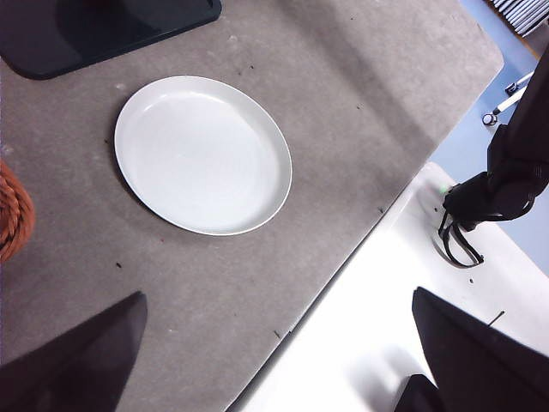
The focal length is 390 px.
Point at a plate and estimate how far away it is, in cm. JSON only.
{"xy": [202, 154], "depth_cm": 41.8}
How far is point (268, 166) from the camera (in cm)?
45.2
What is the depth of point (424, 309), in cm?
11.3
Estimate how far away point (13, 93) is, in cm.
35.6
